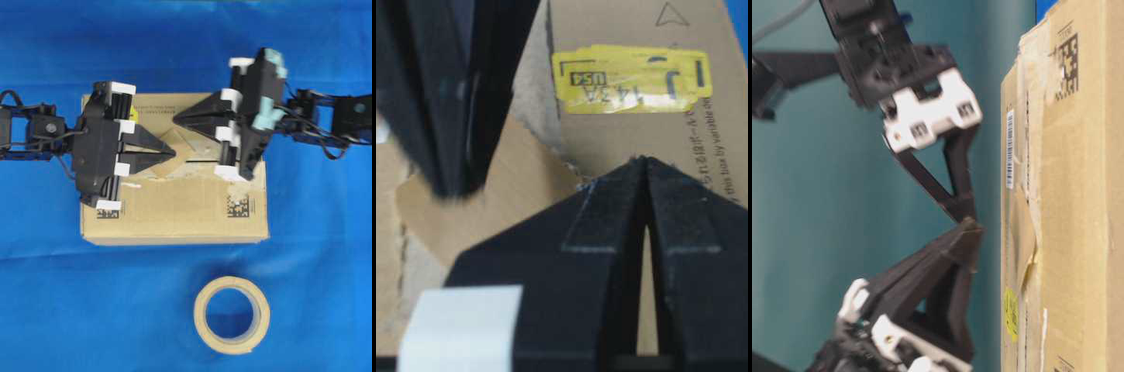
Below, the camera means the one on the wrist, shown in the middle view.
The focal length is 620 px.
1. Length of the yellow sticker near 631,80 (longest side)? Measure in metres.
0.061 metres.
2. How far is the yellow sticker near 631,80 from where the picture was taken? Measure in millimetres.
240 millimetres.
